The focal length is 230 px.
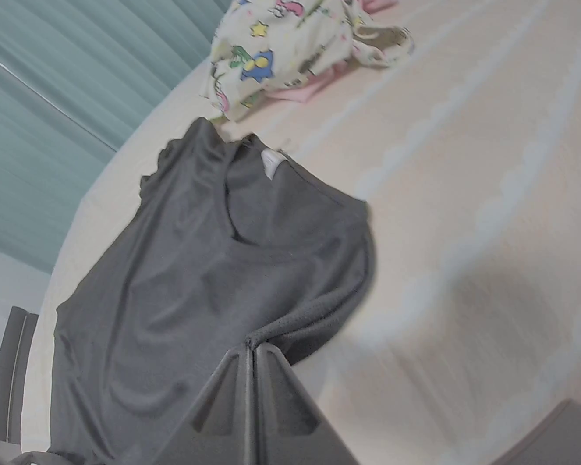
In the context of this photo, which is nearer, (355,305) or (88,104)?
(355,305)

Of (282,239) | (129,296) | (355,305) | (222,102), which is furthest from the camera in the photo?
(222,102)

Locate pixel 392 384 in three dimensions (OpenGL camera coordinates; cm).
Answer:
(5.2, -7.2, -9.6)

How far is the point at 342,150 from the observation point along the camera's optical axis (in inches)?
7.23

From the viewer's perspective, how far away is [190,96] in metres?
0.583

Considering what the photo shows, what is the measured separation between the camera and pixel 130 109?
3.723ft

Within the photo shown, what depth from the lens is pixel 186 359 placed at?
14.9 cm

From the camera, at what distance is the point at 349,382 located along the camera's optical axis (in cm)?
10.4

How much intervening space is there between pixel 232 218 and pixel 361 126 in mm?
139

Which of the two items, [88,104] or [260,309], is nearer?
[260,309]

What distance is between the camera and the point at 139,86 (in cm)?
108.0

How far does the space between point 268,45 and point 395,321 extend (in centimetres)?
27.1

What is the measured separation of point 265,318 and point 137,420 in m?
0.163

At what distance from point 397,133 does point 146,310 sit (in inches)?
11.03

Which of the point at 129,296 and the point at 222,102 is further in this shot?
the point at 222,102

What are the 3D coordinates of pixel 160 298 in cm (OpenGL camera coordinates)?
(-12.4, -6.5, -19.3)

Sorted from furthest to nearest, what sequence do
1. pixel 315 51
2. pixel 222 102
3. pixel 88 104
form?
pixel 88 104
pixel 222 102
pixel 315 51

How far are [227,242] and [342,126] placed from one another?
5.68 inches

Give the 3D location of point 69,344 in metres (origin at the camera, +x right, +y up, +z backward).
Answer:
(-0.370, -0.200, -0.251)

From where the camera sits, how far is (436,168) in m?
0.137

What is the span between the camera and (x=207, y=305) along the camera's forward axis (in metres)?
0.161

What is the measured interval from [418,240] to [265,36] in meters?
0.268

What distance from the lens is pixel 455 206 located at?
0.396 ft
